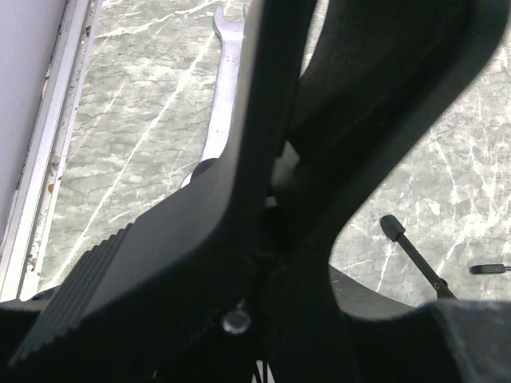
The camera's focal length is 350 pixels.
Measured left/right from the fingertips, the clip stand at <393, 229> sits 13.3 centimetres right.
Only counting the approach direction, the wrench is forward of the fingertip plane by 25.5 centimetres.
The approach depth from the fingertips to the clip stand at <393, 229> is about 8.0 centimetres.
